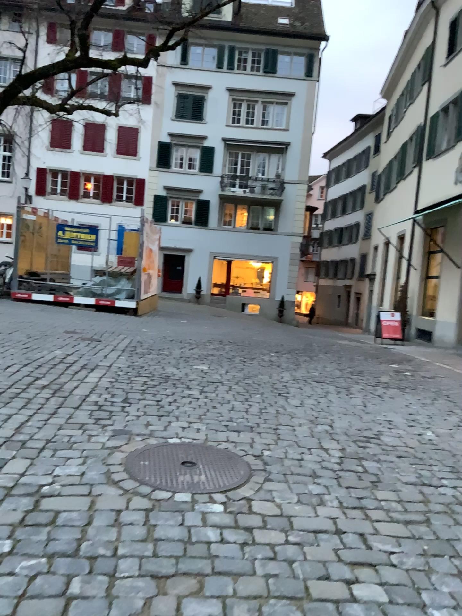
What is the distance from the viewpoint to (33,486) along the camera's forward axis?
107 inches

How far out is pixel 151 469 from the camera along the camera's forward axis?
2998 mm

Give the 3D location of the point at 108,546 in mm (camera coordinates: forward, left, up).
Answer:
(2193, 524, -1054)

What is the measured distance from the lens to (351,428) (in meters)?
4.24

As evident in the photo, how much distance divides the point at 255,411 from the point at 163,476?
5.62ft

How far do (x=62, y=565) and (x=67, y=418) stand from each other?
1.86 m

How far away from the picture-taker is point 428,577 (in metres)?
2.20

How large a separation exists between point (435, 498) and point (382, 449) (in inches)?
30.2

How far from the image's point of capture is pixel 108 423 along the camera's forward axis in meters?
3.79

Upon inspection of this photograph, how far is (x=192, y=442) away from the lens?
3.53m

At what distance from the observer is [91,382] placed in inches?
193

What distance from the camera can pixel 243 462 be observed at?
3.24 meters

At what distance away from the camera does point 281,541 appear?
7.70 feet

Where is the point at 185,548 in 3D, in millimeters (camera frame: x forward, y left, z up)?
(2219, 195, -1077)

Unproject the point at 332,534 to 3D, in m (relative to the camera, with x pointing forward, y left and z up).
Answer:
(2.46, -0.49, -1.12)
